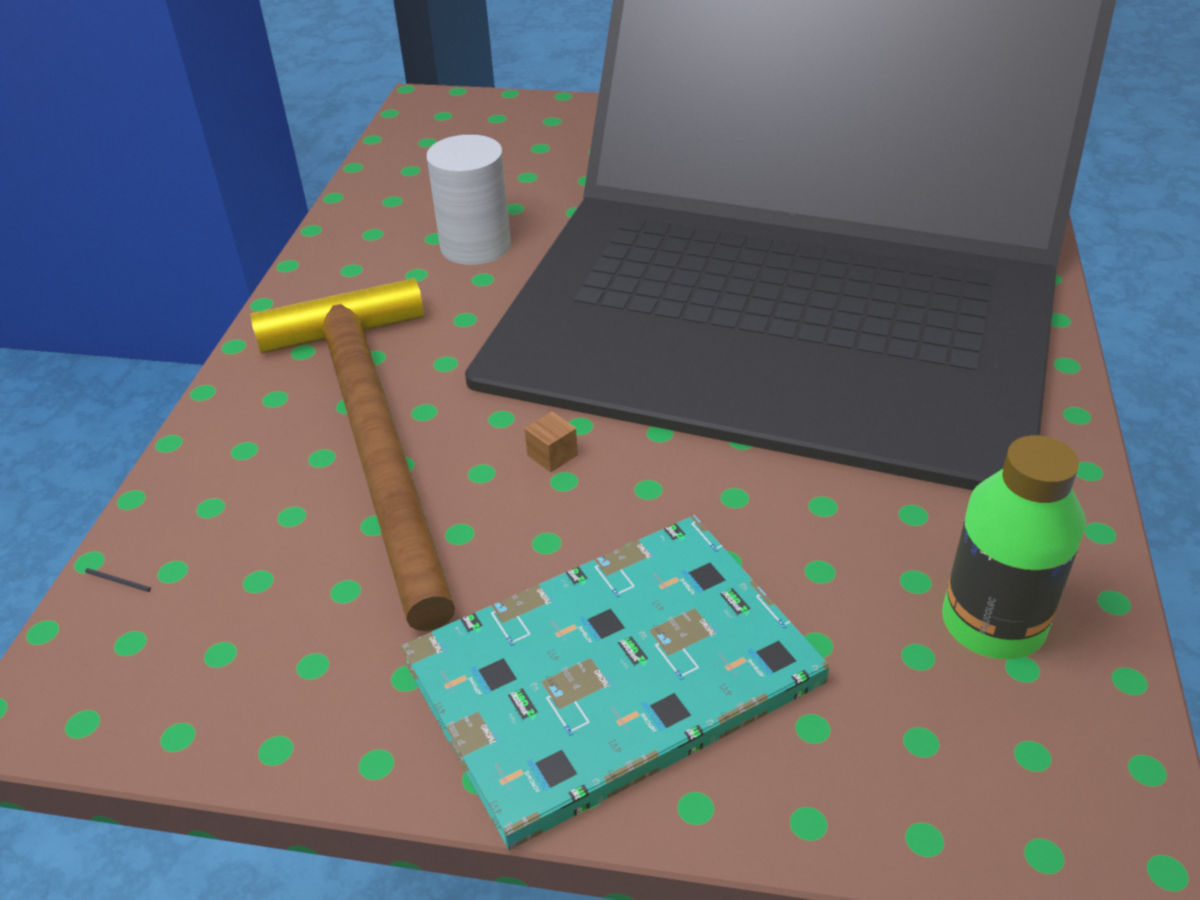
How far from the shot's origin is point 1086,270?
2.00m

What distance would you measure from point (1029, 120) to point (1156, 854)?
0.50 meters

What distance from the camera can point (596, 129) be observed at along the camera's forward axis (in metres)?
0.87

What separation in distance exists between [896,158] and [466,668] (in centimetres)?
48.6

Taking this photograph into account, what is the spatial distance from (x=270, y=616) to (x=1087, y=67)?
626 millimetres

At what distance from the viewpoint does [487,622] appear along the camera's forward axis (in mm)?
574

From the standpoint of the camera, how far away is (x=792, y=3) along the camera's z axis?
821 millimetres

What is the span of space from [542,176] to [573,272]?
6.35 inches

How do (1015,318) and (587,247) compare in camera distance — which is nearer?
(1015,318)

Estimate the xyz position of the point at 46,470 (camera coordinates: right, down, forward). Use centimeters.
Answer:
(-81.8, 3.0, 171.0)

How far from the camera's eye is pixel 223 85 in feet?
5.34

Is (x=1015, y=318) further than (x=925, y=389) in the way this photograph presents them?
Yes

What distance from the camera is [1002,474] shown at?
519 millimetres

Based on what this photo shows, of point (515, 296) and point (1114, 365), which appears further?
point (1114, 365)

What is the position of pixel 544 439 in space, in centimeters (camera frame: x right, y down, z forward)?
(-3.2, -0.6, 66.2)

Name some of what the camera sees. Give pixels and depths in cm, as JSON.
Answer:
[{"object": "block", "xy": [551, 441], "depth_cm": 66.1}, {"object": "cylinder", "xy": [469, 198], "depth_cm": 80.3}]

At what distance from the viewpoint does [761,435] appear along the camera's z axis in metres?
0.67

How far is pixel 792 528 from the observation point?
63.3cm
